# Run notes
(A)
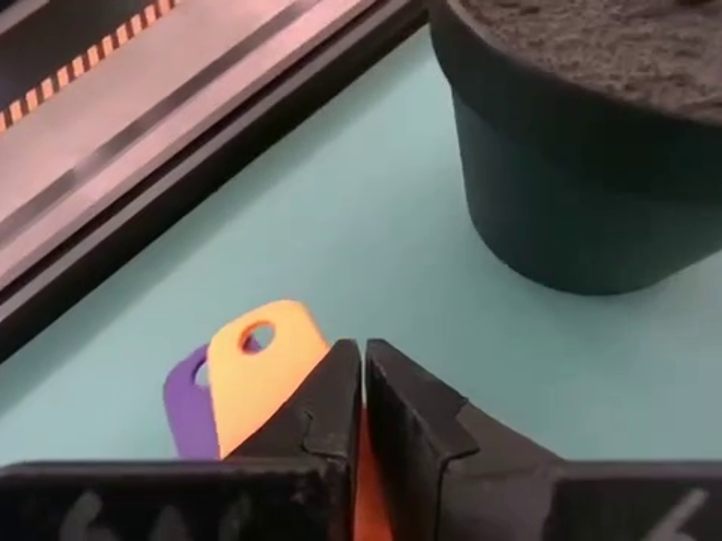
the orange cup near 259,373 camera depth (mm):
115
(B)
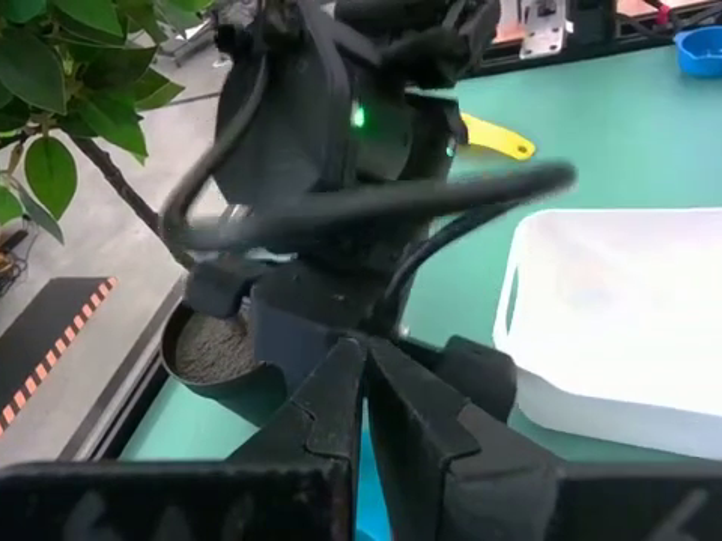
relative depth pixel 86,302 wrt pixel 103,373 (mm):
394
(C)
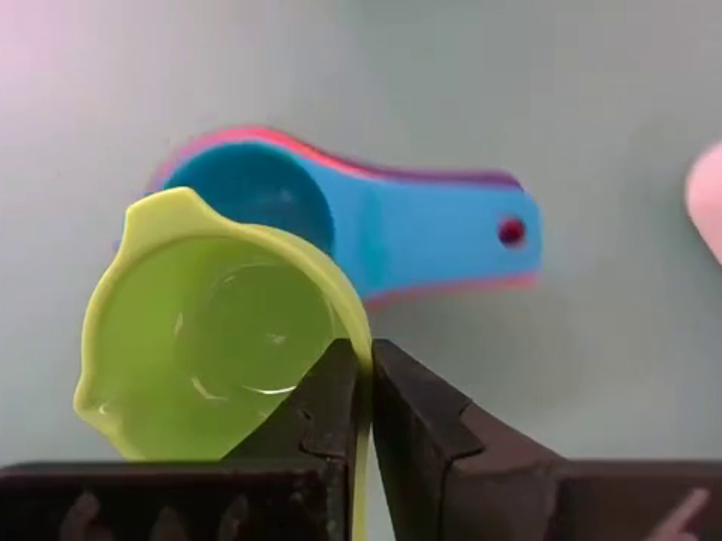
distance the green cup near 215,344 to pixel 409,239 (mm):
68
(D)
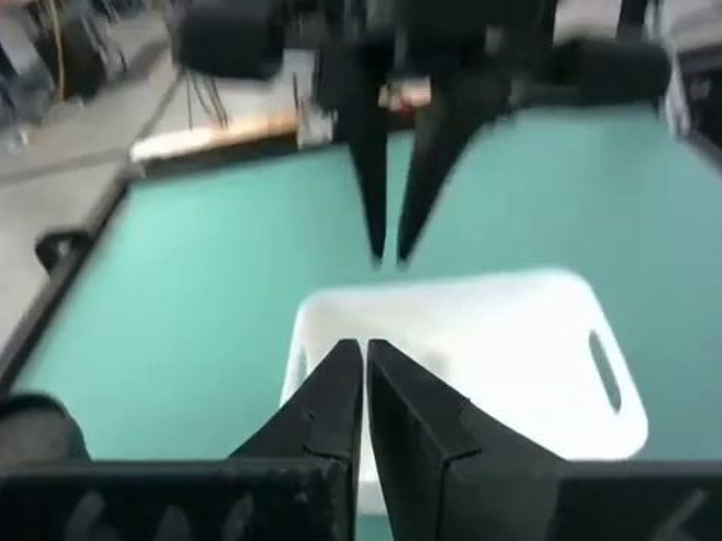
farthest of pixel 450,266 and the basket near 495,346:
pixel 450,266
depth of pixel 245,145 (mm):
743
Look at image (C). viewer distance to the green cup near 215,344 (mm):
124
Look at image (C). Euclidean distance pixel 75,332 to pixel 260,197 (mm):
129
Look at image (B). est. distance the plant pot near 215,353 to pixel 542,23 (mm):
659
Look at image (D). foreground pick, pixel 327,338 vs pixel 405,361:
pixel 405,361
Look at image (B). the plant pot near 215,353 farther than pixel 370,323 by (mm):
160
